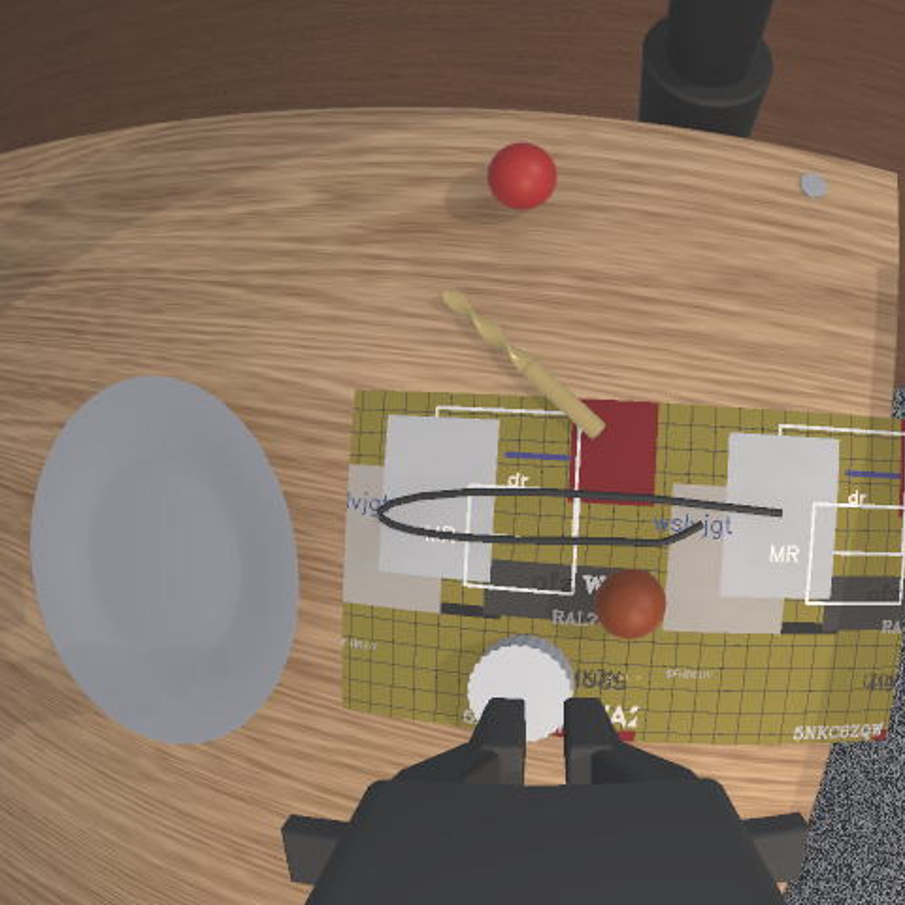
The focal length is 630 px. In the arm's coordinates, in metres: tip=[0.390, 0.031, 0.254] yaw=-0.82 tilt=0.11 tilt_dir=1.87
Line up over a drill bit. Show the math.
Drill bit: pixel (528, 366)
Spot straight below the gripper: (580, 589)
Offset right in the picture ≈ -0.028 m
Offset up in the picture ≈ 0.130 m
Picture right, in the arm's axes = (cos(yaw), sin(yaw)) = (cos(-0.82), sin(-0.82)) = (0.682, -0.731)
Picture up, in the arm's axes = (-sin(yaw), cos(yaw)) = (0.731, 0.682)
Move = offset right · picture right + offset up · picture up = -0.028 · (0.682, -0.731) + 0.130 · (0.731, 0.682) = (0.076, 0.109) m
New position = tip + move = (0.390, 0.031) + (0.076, 0.109) = (0.466, 0.140) m
Distance to move = √(0.076² + 0.109²) = 0.133 m
Already lined up (within 0.02 m)? 0.133 ≥ 0.02, so no
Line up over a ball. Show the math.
Ball: pixel (630, 604)
Spot straight below the gripper: (580, 589)
Offset right in the picture ≈ 0.028 m
Offset up in the picture ≈ -0.001 m
Picture right, in the arm's axes = (cos(yaw), sin(yaw)) = (cos(-0.82), sin(-0.82)) = (0.682, -0.731)
Picture up, in the arm's axes = (-sin(yaw), cos(yaw)) = (0.731, 0.682)
Move = offset right · picture right + offset up · picture up = 0.028 · (0.682, -0.731) + (-0.001) · (0.731, 0.682) = (0.018, -0.021) m
New position = tip + move = (0.390, 0.031) + (0.018, -0.021) = (0.408, 0.010) m
Distance to move = √(0.018² + (-0.021)²) = 0.028 m
Already lined up (within 0.02 m)? 0.028 ≥ 0.02, so no
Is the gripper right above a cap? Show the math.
Cap: pixel (525, 677)
Spot straight below the gripper: (580, 589)
Offset right in the picture ≈ -0.030 m
Offset up in the picture ≈ -0.046 m
Picture right, in the arm's axes = (cos(yaw), sin(yaw)) = (cos(-0.82), sin(-0.82)) = (0.682, -0.731)
Picture up, in the arm's axes = (-sin(yaw), cos(yaw)) = (0.731, 0.682)
Move = offset right · picture right + offset up · picture up = -0.030 · (0.682, -0.731) + (-0.046) · (0.731, 0.682) = (-0.054, -0.009) m
New position = tip + move = (0.390, 0.031) + (-0.054, -0.009) = (0.336, 0.022) m
Distance to move = √((-0.054)² + (-0.009)²) = 0.055 m
Lined up (within 0.02 m)? 0.055 ≥ 0.02, so no
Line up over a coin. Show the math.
Coin: pixel (813, 185)
Spot straight below the gripper: (580, 589)
Offset right in the picture ≈ 0.157 m
Offset up in the picture ≈ 0.253 m
Picture right, in the arm's axes = (cos(yaw), sin(yaw)) = (cos(-0.82), sin(-0.82)) = (0.682, -0.731)
Picture up, in the arm's axes = (-sin(yaw), cos(yaw)) = (0.731, 0.682)
Move = offset right · picture right + offset up · picture up = 0.157 · (0.682, -0.731) + 0.253 · (0.731, 0.682) = (0.292, 0.058) m
New position = tip + move = (0.390, 0.031) + (0.292, 0.058) = (0.682, 0.089) m
Distance to move = √(0.292² + 0.058²) = 0.298 m
Already lined up (within 0.02 m)? 0.298 ≥ 0.02, so no
